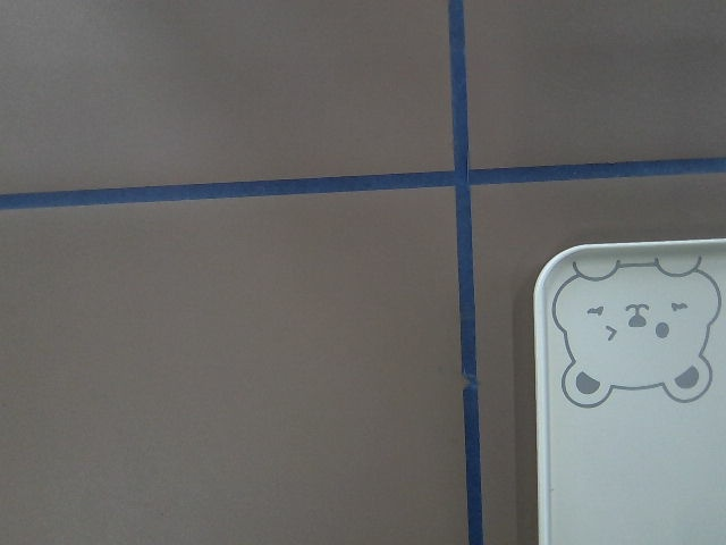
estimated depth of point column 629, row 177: 34.5 cm
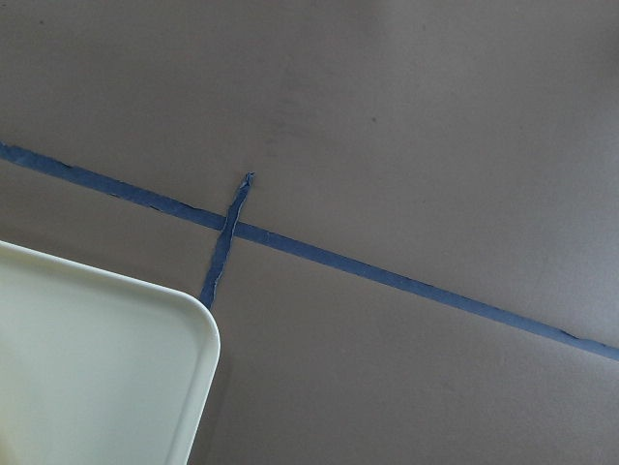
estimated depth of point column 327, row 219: 31.6 cm
